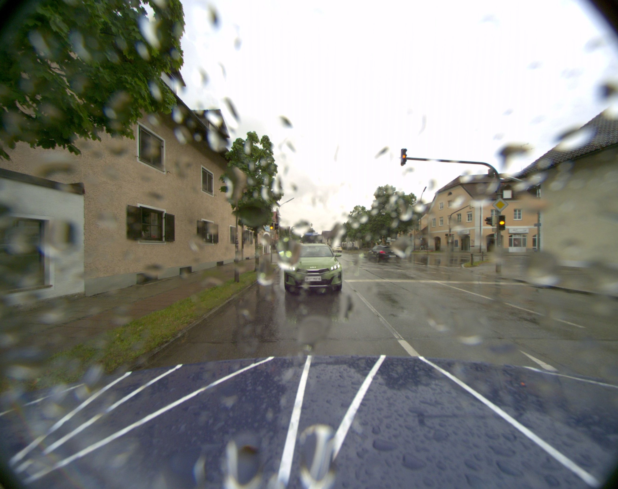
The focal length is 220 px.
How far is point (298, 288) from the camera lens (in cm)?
617

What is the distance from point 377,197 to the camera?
43.1m

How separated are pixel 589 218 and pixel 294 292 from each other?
16.7 metres

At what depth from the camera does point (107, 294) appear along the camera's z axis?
6522 millimetres

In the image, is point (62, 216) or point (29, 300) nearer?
point (29, 300)

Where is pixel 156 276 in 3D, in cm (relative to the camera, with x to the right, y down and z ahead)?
(-604, 116, 851)

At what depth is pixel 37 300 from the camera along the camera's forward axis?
4953 millimetres

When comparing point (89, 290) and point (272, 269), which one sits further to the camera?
point (272, 269)

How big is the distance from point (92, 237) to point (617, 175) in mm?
21939

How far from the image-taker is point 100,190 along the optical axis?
20.7 ft

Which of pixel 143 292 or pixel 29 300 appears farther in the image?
pixel 143 292

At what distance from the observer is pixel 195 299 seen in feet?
20.6

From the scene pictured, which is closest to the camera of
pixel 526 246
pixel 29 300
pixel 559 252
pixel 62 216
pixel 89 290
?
pixel 29 300

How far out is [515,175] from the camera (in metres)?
15.0

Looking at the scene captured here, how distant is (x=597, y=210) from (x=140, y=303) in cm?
2081

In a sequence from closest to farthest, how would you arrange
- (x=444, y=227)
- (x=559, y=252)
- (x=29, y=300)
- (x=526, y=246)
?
1. (x=29, y=300)
2. (x=559, y=252)
3. (x=526, y=246)
4. (x=444, y=227)

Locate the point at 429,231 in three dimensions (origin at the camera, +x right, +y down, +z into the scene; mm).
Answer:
(24797, -3314, 45169)

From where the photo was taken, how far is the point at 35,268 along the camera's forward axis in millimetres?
5482

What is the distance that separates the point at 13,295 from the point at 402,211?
43243 millimetres

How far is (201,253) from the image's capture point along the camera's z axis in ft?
38.2

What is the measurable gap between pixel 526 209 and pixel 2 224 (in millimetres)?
46894

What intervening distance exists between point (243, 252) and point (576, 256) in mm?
21284

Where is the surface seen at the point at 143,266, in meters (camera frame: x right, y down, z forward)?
(-6.06, 0.70, 7.89)
